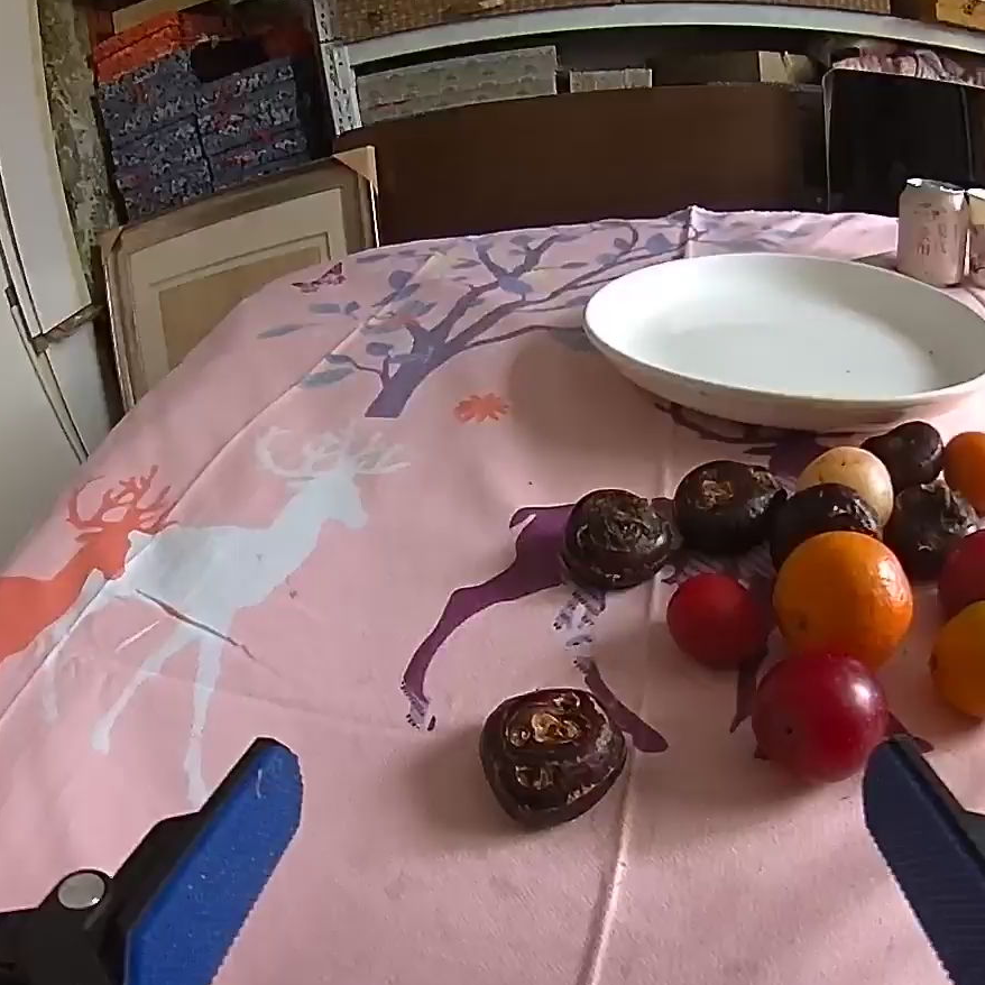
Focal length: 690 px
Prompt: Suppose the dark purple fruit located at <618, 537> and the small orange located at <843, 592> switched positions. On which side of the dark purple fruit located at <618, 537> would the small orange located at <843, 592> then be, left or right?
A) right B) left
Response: B

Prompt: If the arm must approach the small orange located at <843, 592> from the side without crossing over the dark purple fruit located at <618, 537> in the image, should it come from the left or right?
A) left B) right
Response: B

